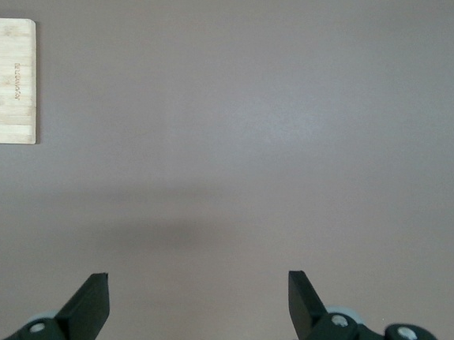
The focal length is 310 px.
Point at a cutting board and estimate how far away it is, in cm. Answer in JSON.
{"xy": [0, 45], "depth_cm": 57.3}
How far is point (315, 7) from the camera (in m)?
0.57
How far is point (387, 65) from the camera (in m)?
0.58
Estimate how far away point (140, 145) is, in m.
0.59
